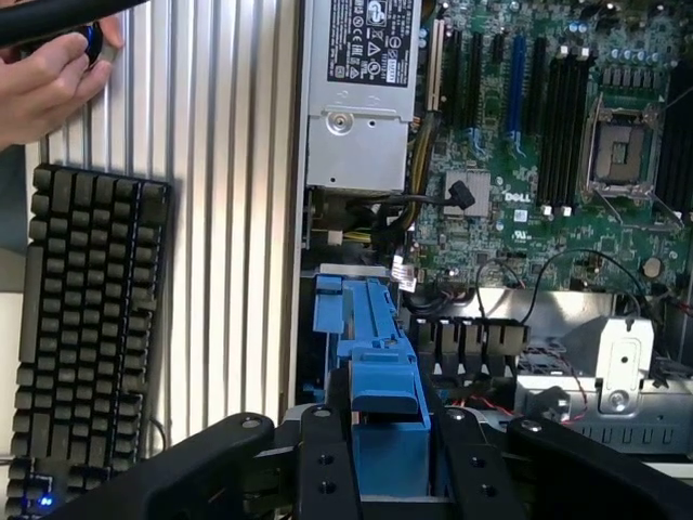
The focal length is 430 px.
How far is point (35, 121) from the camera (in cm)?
38.3
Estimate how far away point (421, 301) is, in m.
0.438
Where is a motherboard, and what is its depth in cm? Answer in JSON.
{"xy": [561, 98], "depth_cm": 41.5}
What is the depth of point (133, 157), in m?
0.425
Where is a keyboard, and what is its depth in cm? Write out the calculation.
Location: (97, 228)
Endpoints: (21, 341), (148, 352)
Size in pixels = sqrt((148 - 21)^2 + (352 - 341)^2) = 127 px
Physical size: about 12.1 cm
Depth = focal length * physical size / size in pixels = 430 * 12.1 / 127 = 41.0 cm
